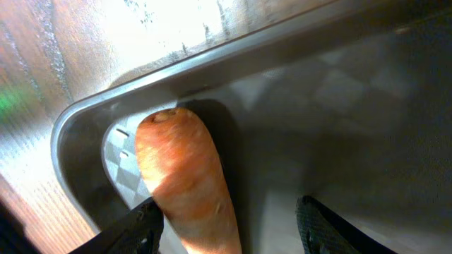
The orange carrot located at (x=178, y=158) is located 3.4 centimetres from the end effector's fingertips.
